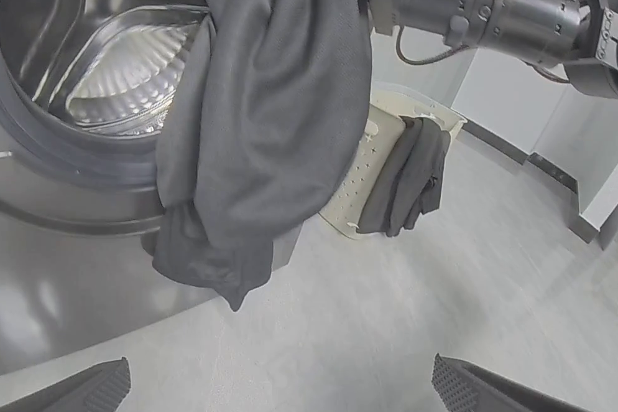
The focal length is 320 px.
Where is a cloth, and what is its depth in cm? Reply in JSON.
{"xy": [405, 192], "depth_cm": 67.5}
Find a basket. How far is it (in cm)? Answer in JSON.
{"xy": [393, 103], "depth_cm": 98.7}
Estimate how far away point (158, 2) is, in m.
0.490
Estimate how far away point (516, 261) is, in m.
0.970
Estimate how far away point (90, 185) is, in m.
0.304
